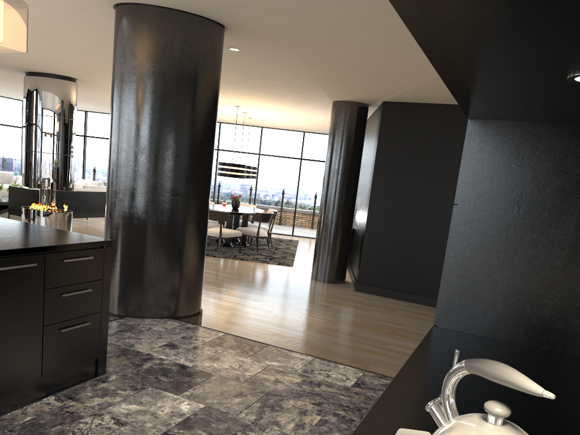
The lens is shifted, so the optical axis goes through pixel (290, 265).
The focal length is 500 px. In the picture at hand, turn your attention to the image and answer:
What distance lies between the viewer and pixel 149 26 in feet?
12.8

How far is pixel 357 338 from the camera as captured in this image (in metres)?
5.15

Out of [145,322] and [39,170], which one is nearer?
[145,322]

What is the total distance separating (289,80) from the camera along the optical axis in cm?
628

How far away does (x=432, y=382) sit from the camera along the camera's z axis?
1.43 meters

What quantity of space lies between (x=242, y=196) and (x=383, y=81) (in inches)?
314

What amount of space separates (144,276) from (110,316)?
48cm

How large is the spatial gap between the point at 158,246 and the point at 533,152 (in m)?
3.14

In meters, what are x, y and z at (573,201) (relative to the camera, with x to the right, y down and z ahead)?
(1.00, -0.23, 1.77)

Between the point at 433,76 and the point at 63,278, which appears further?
the point at 433,76

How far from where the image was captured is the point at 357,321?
5.81m

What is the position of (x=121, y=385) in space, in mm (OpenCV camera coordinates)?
(-1010, 719, 2996)

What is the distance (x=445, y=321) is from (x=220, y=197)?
11795 mm

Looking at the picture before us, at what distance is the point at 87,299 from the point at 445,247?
5155 millimetres

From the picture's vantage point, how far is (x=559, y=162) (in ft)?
5.82

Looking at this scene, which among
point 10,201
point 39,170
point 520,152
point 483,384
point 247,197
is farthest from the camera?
point 247,197

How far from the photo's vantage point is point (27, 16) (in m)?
2.61

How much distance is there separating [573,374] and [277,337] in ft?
11.3

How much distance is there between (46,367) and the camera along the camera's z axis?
2706 millimetres

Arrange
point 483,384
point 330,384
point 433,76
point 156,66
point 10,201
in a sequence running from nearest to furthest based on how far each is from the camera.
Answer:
point 483,384 → point 330,384 → point 156,66 → point 433,76 → point 10,201

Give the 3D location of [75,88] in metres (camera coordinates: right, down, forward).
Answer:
(-3.53, -2.91, 8.22)

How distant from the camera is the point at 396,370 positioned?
438 cm

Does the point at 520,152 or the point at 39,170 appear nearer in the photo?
the point at 520,152
